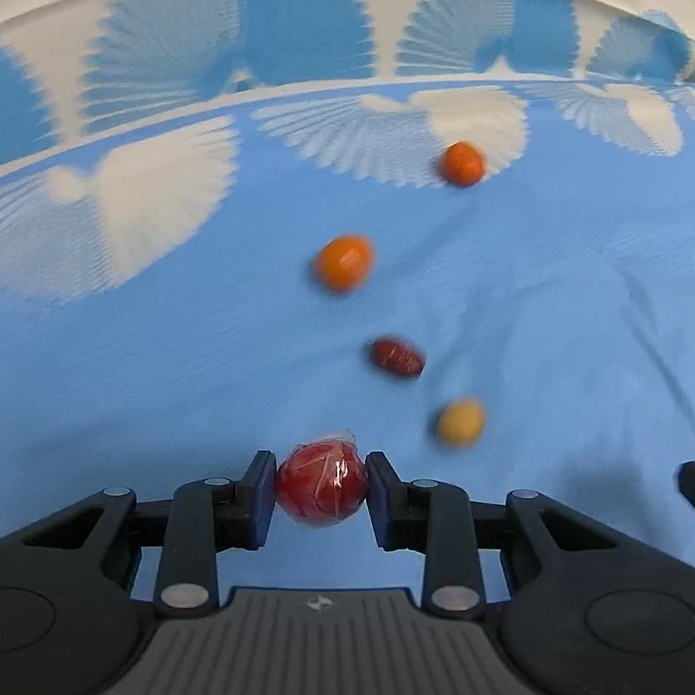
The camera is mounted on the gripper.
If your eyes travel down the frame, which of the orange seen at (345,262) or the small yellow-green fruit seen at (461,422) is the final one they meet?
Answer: The small yellow-green fruit.
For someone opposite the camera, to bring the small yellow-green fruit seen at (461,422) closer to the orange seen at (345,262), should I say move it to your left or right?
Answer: Right.
